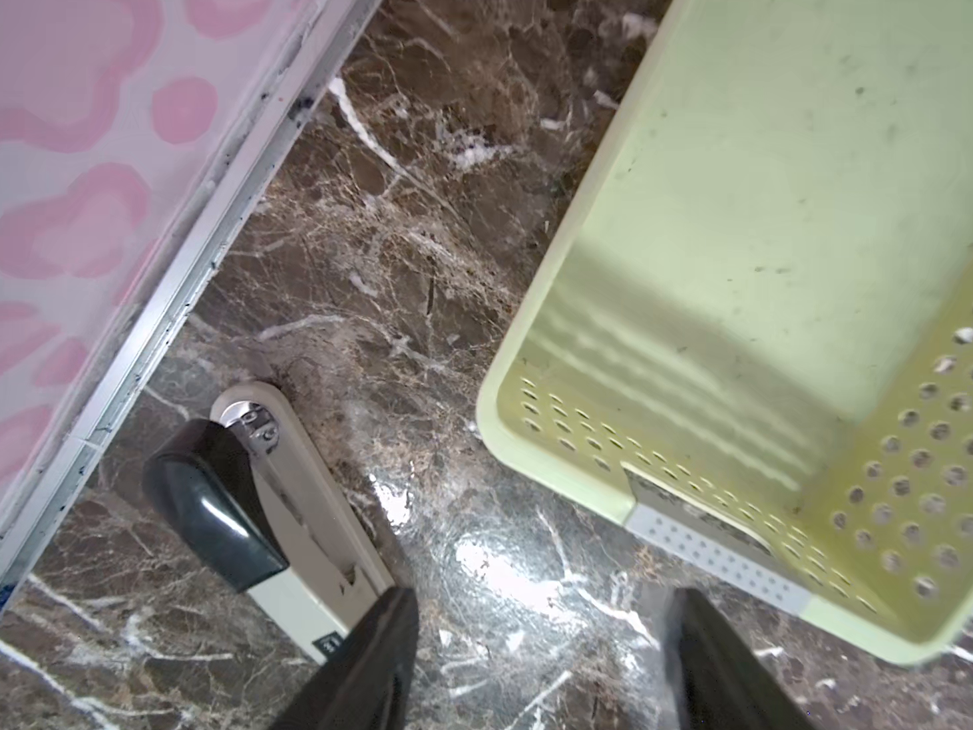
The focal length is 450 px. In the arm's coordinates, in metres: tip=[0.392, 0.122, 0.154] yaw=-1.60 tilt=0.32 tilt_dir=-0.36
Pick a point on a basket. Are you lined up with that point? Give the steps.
Basket: pixel (860, 301)
Spot straight below the gripper: (528, 484)
Gap right in the image ≈ 0.184 m
Gap up in the image ≈ 0.052 m
Image right, in the arm's axes = (cos(yaw), sin(yaw)) = (cos(-1.60), sin(-1.60)) = (-0.029, -1.000)
Image up, in the arm's axes = (-sin(yaw), cos(yaw)) = (1.000, -0.029)
Move = gap right × image right + gap up × image up = 0.184 × (-0.029, -1.000) + 0.052 × (1.000, -0.029) = (0.047, -0.186) m
Goal = tip + move = (0.392, 0.122) + (0.047, -0.186) = (0.439, -0.064) m
Length of the move = √(0.047² + (-0.186)²) = 0.192 m
Lined up (within 0.02 m)? 0.192 ≥ 0.02, so no
